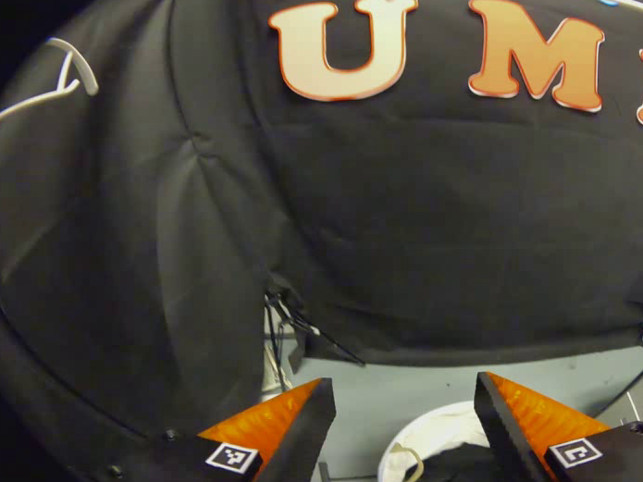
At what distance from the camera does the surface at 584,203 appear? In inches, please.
21.9 inches.

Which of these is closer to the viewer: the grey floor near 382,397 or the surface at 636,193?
The surface at 636,193.

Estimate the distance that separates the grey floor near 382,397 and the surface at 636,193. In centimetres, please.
121.3 centimetres.

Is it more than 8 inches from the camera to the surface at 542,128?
Yes.

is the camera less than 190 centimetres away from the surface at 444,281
Yes.

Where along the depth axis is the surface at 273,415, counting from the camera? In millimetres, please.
104 millimetres.

